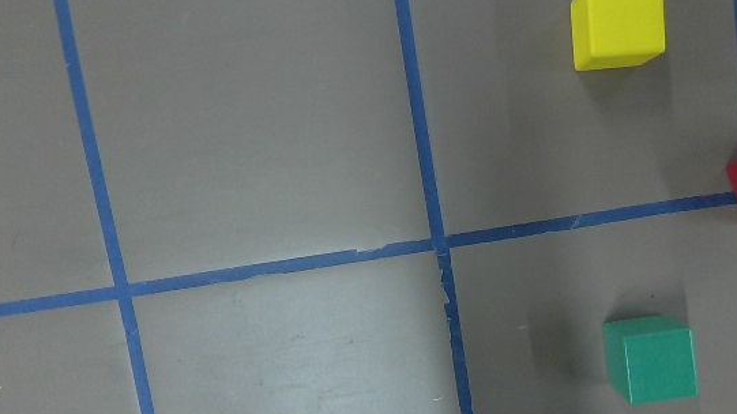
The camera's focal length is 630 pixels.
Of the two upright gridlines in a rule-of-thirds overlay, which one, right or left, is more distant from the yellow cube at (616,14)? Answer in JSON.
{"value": "left"}
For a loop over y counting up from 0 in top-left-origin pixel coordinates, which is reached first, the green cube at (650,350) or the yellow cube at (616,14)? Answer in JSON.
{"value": "the yellow cube"}
